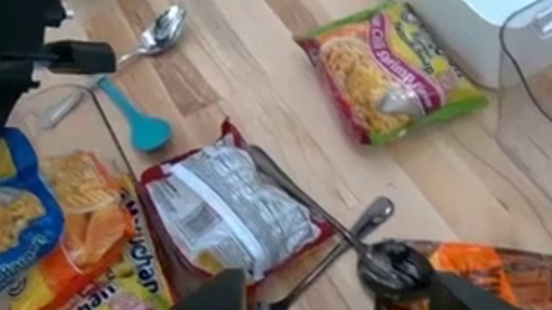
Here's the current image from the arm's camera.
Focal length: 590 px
- How far from the camera would you say the point at (467, 2) is?
- about 455 mm
- Report the depth value at the point at (503, 107).
- about 494 mm
- what depth is the point at (247, 48) at
- about 585 mm
- Looking at this photo, what's the depth of the point at (35, 285)?
- about 390 mm
